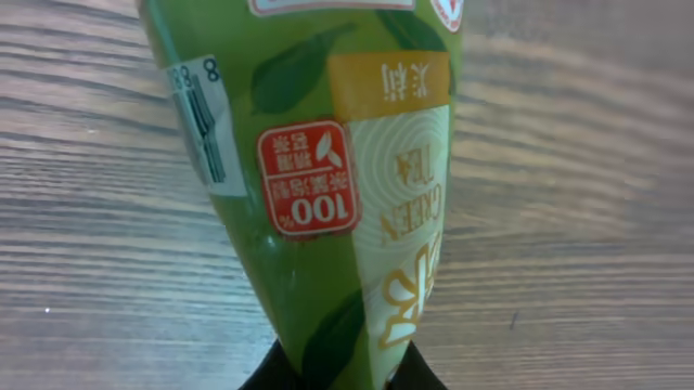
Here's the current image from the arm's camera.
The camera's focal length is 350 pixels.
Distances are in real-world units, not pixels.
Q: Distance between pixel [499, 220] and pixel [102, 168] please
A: My estimate is 15.1 centimeters.
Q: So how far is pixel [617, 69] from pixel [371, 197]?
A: Roughly 13.2 centimeters.
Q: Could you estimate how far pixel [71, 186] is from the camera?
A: Roughly 11.9 centimeters from the viewpoint.
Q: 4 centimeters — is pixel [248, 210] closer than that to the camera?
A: No.
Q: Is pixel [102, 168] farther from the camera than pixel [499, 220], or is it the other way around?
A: Farther: pixel [499, 220]
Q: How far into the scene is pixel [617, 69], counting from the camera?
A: Maybe 13.2 centimeters.
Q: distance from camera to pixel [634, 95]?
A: Around 13.7 centimeters.
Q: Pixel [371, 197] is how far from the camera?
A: Maybe 6.0 centimeters.
